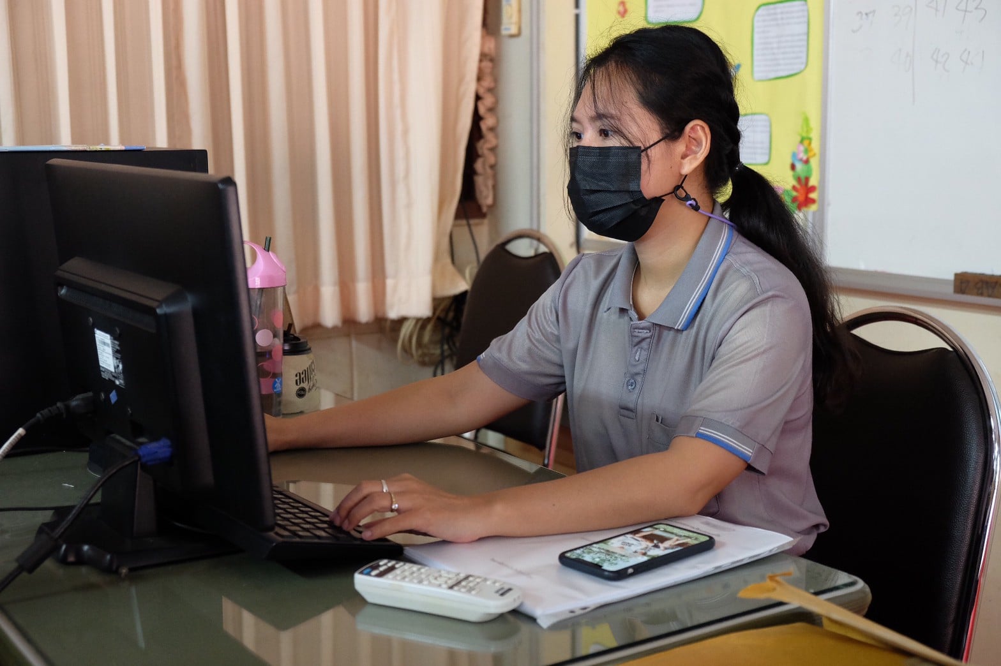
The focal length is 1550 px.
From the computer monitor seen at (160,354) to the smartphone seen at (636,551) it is 47.3 centimetres.
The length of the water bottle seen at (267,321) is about 24.2 centimetres.
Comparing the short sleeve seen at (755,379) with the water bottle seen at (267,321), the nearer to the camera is the short sleeve.
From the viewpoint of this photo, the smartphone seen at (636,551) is 144.8 centimetres away.
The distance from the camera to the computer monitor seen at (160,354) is 139.1 centimetres.
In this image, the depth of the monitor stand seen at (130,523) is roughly 149.7 centimetres.
